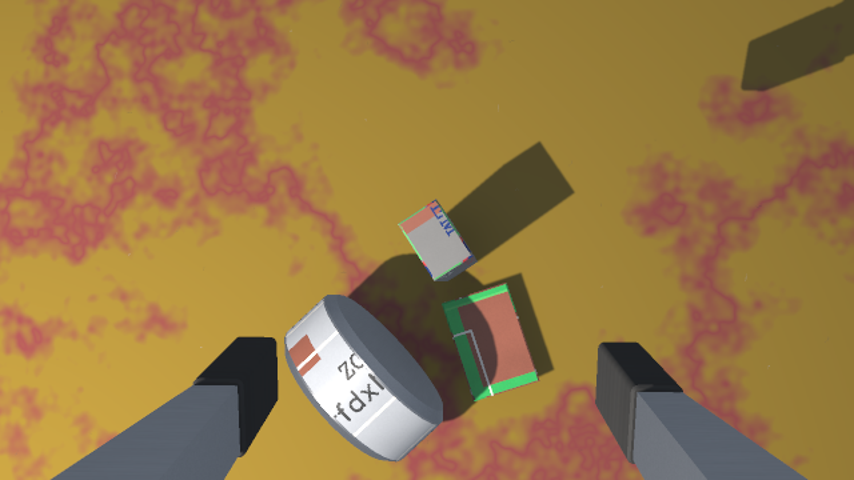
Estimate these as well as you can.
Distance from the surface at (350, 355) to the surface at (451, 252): 6 cm
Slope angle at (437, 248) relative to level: 0°
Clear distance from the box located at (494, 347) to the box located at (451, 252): 1 cm
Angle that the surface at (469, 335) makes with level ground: 0°
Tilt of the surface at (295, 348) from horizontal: 46°
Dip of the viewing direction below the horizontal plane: 83°
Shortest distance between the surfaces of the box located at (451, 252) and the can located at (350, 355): 4 cm
